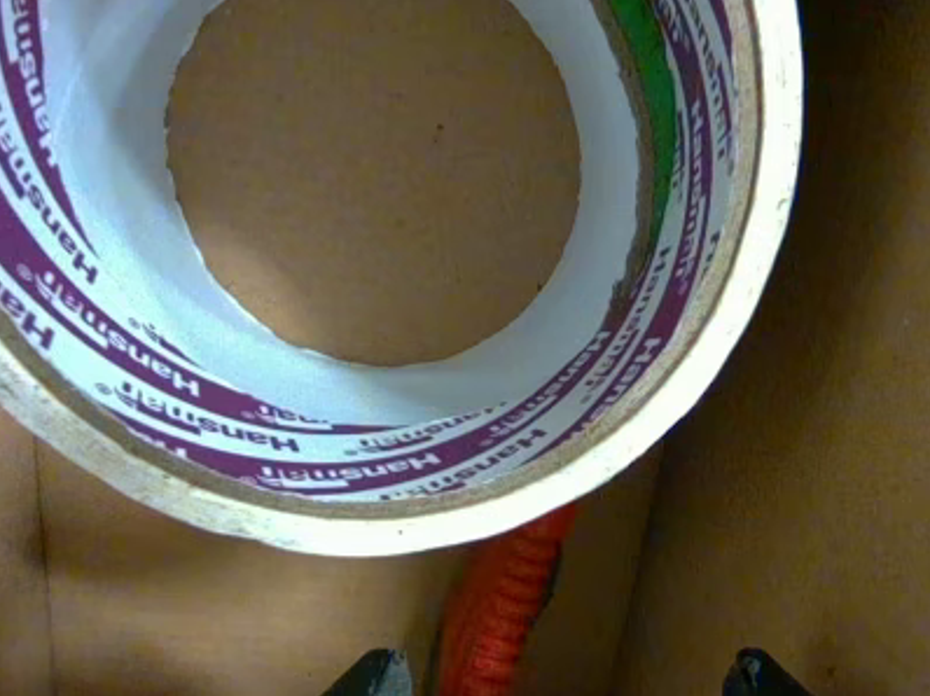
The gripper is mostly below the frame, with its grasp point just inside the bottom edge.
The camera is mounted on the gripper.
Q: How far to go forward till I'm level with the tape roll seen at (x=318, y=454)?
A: 0.7 inches.
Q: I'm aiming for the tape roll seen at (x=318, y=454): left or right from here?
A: Left.
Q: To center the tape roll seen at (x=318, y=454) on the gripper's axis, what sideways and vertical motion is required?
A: Left by 1.3 inches, up by 0.9 inches.
